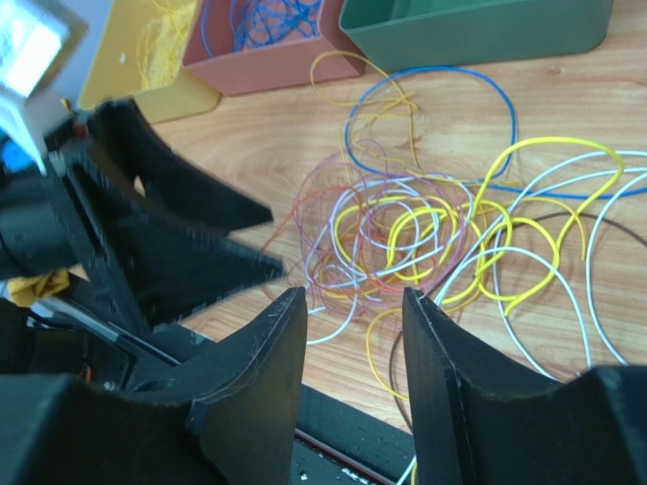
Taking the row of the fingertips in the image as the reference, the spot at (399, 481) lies below it.
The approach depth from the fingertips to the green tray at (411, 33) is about 24.3 cm.
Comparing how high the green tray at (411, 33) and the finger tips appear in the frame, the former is higher.
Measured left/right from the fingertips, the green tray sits 4.1 cm to the right.
